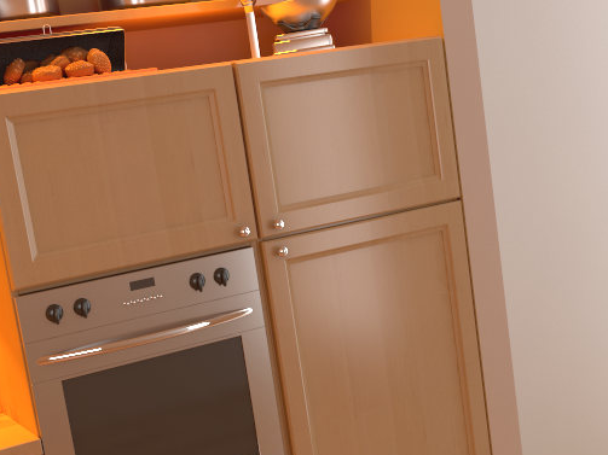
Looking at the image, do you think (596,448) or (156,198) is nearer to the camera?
(156,198)

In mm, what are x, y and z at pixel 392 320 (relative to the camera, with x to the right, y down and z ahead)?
(224, 237, 2729)

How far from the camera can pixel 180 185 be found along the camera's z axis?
2431 millimetres

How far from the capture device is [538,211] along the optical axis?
373 centimetres

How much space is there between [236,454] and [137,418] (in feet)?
0.90

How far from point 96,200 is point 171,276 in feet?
0.80

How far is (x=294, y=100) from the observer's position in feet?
8.45

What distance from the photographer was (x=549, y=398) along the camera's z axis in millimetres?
3786

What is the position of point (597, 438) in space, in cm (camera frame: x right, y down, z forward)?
(107, 77, 391)

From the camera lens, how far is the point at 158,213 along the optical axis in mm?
2408

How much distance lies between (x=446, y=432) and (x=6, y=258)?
1259 mm

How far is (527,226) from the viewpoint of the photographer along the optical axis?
3.71 meters

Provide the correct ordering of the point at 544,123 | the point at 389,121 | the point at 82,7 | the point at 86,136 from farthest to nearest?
the point at 544,123
the point at 82,7
the point at 389,121
the point at 86,136

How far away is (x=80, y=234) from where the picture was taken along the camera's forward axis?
232 centimetres

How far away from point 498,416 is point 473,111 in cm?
82

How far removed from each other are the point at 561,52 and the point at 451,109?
113 cm

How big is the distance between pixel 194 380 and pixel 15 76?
2.62 feet

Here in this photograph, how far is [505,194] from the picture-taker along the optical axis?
3661mm

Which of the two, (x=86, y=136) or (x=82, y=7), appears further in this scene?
(x=82, y=7)

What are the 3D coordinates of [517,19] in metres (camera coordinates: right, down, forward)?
(0.71, -0.69, 3.66)

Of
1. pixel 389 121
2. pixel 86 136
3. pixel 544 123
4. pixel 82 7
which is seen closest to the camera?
pixel 86 136

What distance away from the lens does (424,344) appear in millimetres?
2782

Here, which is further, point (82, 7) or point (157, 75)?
point (82, 7)
